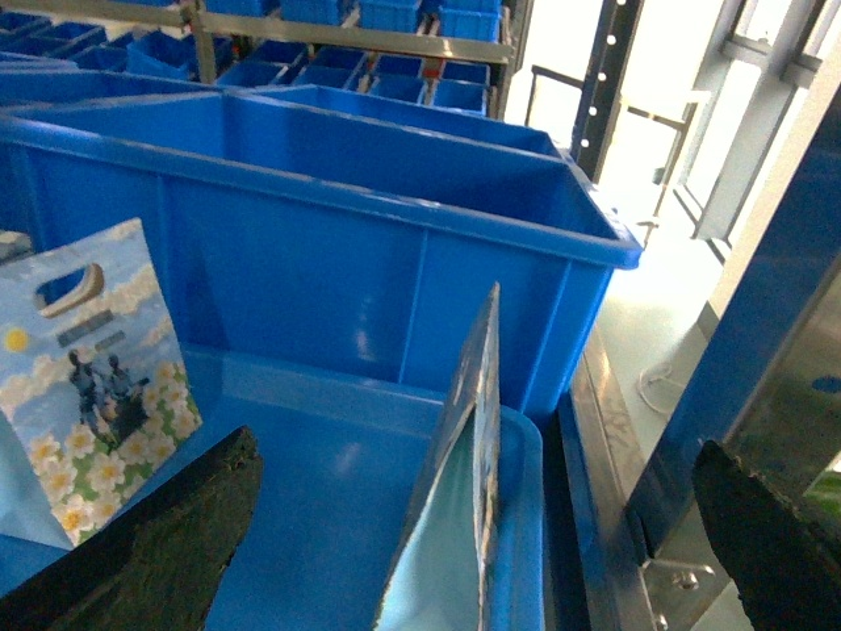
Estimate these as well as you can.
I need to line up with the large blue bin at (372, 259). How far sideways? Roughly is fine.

2 inches to the left

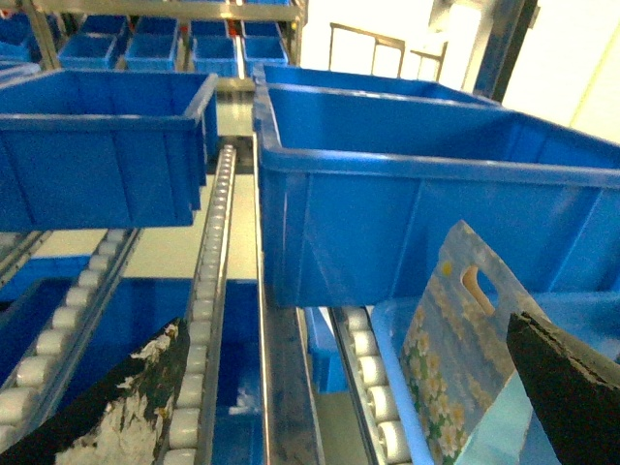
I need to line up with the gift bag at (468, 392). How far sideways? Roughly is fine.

4 inches to the right

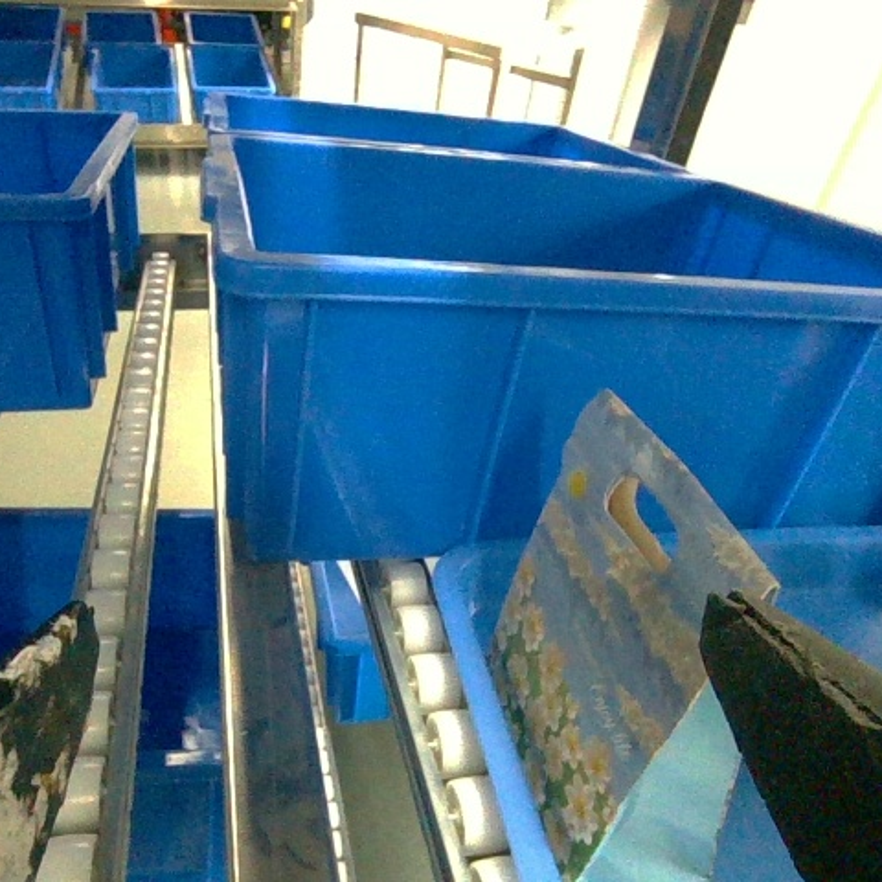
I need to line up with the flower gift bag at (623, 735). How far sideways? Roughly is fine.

3 inches to the right

